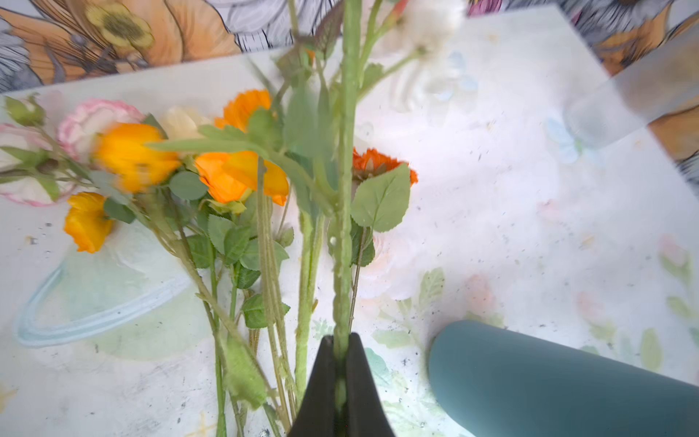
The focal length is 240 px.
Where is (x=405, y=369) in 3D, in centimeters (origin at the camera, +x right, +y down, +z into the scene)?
(7.4, 16.9, 27.7)

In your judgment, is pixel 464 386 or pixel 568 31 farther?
pixel 568 31

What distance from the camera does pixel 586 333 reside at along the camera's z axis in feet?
1.036

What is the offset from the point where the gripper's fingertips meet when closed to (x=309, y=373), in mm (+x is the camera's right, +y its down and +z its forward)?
(-33, 112, 167)

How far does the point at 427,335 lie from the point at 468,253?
4.51 inches

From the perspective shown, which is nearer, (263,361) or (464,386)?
(464,386)

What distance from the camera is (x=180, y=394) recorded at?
0.245 meters

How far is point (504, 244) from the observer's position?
33.8cm

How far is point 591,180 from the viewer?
0.391 m

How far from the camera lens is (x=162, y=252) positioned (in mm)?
282

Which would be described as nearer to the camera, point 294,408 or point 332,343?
point 332,343

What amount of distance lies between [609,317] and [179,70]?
67.8 centimetres

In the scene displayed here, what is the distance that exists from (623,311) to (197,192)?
568 millimetres

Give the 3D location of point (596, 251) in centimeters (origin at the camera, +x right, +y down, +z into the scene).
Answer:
(36.9, 5.6, 35.3)

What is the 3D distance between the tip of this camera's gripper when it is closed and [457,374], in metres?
0.192

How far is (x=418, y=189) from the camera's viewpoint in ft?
1.138

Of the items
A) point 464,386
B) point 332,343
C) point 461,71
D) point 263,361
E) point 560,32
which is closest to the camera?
point 332,343

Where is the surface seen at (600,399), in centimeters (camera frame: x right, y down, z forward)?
(13.7, 9.3, 13.0)

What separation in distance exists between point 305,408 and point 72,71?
0.515 metres

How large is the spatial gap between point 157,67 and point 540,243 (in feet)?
1.962

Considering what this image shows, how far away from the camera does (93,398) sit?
23.6cm

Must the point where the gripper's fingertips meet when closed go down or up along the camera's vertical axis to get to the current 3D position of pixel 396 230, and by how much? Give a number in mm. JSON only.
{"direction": "up", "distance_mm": 26}

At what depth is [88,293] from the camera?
26.1 centimetres

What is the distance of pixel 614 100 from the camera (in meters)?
0.364

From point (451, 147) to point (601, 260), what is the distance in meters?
0.258

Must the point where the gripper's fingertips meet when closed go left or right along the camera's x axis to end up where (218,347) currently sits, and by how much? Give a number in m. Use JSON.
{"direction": "left", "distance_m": 0.123}

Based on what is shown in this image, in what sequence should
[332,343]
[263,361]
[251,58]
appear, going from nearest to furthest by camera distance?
[332,343] → [263,361] → [251,58]
